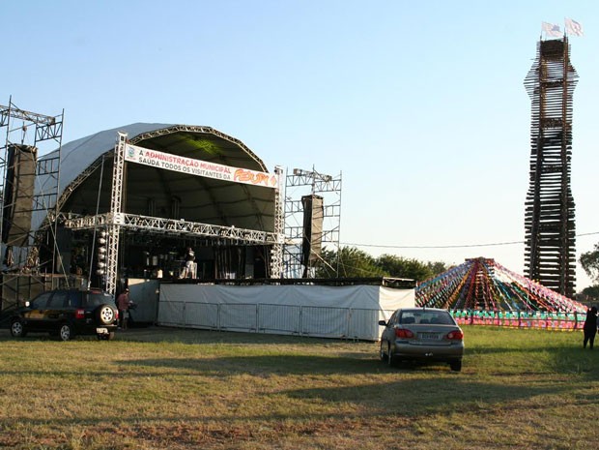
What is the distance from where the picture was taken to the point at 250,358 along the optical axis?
50.1ft

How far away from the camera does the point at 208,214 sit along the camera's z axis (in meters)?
41.9

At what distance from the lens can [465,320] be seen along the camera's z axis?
108ft

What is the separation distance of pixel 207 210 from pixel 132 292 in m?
14.1

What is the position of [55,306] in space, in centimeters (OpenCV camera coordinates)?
(-712, 237, 1978)

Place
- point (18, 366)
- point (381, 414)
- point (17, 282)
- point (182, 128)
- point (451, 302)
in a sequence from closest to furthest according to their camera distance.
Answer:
point (381, 414)
point (18, 366)
point (17, 282)
point (182, 128)
point (451, 302)

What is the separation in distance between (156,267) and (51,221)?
1171 cm

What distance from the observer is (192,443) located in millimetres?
6891

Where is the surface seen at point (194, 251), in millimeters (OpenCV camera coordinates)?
(-6443, 1603, 41656)

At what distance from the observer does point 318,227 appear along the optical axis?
38.4m

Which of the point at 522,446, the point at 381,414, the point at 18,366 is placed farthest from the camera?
the point at 18,366

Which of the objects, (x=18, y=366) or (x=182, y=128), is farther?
(x=182, y=128)

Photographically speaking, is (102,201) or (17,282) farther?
(102,201)

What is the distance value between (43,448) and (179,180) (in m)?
34.8

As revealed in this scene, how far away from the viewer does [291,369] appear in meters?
13.4

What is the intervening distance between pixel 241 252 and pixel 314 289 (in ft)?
54.8

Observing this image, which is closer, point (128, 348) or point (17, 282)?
point (128, 348)

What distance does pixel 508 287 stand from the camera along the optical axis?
120ft

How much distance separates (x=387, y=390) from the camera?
10875 millimetres

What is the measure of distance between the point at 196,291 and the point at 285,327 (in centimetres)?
493

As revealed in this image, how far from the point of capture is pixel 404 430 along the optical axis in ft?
25.4

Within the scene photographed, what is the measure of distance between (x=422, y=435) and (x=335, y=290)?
15103 millimetres

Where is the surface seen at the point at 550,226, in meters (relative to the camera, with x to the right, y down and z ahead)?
(14.92, 0.12, 40.34)
